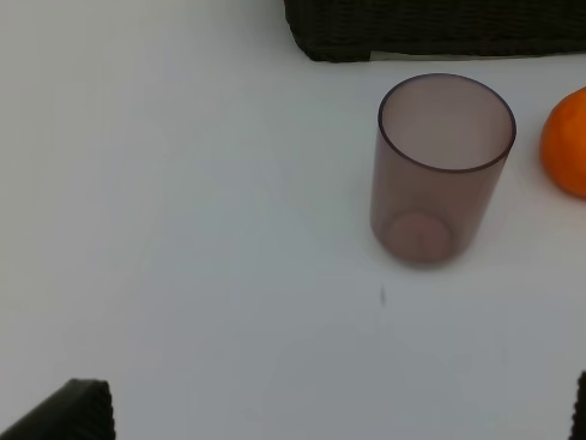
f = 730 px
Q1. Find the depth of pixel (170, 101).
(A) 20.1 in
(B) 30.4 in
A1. (A)

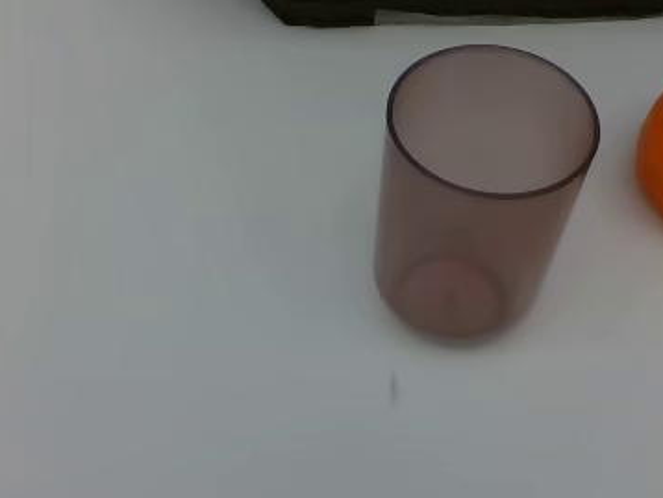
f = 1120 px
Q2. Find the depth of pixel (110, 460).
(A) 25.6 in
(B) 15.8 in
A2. (B)

